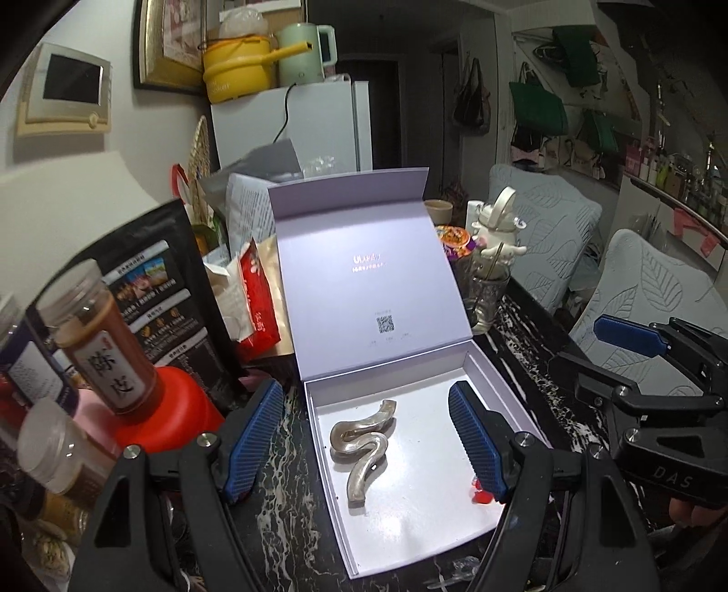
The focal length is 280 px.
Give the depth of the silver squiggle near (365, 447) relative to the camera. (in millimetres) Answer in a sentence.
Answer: From the viewpoint of this photo, the silver squiggle near (365, 447) is 262 millimetres away.
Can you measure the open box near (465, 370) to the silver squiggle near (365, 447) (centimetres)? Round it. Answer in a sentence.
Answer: Between the open box near (465, 370) and the silver squiggle near (365, 447), the distance is 19 centimetres.
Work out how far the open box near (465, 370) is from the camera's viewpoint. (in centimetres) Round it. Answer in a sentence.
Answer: From where the picture was taken, the open box near (465, 370) is about 37 centimetres away.
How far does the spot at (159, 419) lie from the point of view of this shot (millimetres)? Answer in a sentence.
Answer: The distance from the camera to the spot at (159, 419) is 161 millimetres.
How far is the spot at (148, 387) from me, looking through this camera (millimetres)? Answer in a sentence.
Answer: The spot at (148, 387) is at a depth of 160 millimetres.
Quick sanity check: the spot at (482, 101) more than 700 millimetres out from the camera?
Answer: yes
